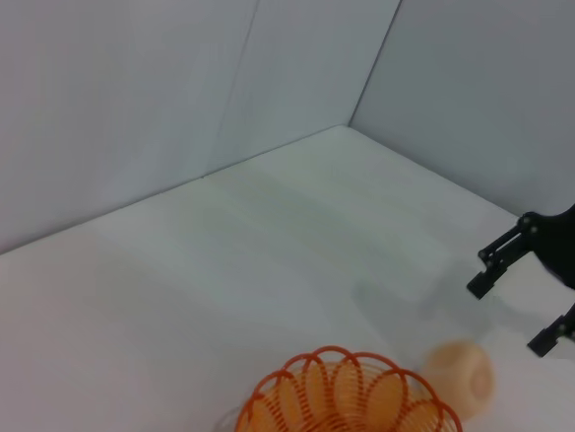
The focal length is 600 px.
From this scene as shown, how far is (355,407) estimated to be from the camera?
43.0 centimetres

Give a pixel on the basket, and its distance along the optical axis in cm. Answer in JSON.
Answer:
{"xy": [351, 414], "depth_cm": 42.6}

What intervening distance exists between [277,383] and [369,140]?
0.628 meters

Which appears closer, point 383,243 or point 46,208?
point 46,208

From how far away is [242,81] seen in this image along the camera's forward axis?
0.625m

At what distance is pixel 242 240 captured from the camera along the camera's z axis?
602 millimetres

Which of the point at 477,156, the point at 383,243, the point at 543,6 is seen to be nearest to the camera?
the point at 383,243

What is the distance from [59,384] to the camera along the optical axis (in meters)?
0.392

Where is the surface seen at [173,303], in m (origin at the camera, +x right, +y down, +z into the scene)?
(-0.093, 0.072, 0.491)

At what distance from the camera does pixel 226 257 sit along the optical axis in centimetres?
56.9

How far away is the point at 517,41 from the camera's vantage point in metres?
0.819

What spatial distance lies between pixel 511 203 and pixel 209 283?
0.551 metres

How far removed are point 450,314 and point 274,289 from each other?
0.193 metres

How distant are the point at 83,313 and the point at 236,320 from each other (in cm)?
12.2

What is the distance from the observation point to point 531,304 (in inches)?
27.17

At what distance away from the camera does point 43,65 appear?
0.401m

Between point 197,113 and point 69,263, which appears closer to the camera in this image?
point 69,263

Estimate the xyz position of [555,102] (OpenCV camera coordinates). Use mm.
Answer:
(361, -153, 821)
